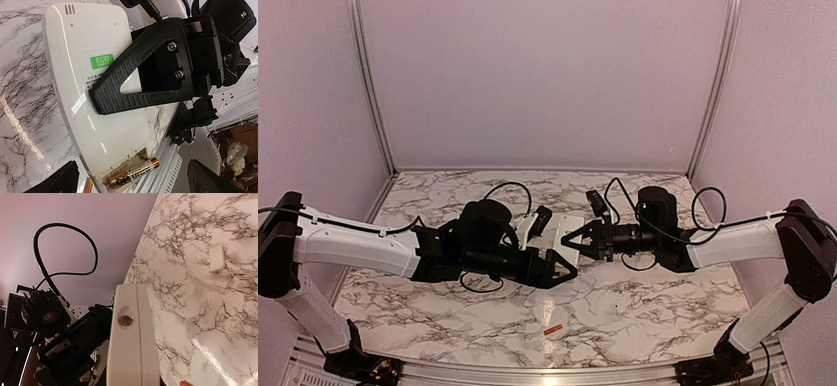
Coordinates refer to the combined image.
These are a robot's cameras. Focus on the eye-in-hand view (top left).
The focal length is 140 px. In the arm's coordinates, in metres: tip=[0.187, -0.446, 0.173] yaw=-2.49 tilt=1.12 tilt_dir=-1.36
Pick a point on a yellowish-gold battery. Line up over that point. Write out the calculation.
Yellowish-gold battery: at (131, 173)
Going straight down, the gripper lands at: (130, 170)
Gap right in the picture ~ 0.000 m
Gap up in the picture ~ -0.003 m
Picture right, in the arm's axes = (cos(yaw), sin(yaw)) = (cos(-2.49), sin(-2.49)) = (-0.795, -0.606)
Picture up, in the arm's axes = (-sin(yaw), cos(yaw)) = (0.606, -0.795)
Move = gap right * picture right + gap up * picture up = 0.000 * (-0.795, -0.606) + (-0.003) * (0.606, -0.795) = (-0.002, 0.002) m
New position = tip + move = (0.187, -0.446) + (-0.002, 0.002) = (0.185, -0.444) m
Distance to move = sqrt((-0.002)**2 + 0.002**2) = 0.003 m
Already lined up (within 0.02 m)? 0.003 < 0.02, so yes
